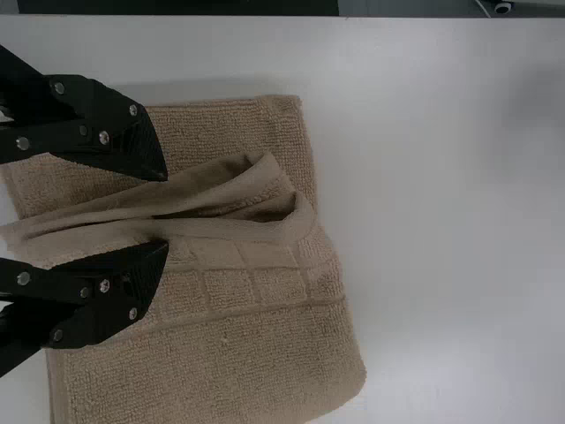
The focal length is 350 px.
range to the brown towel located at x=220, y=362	0.22 m.
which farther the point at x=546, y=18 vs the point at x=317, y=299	The point at x=546, y=18.
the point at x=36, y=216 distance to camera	0.19 m.
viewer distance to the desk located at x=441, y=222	0.29 m.
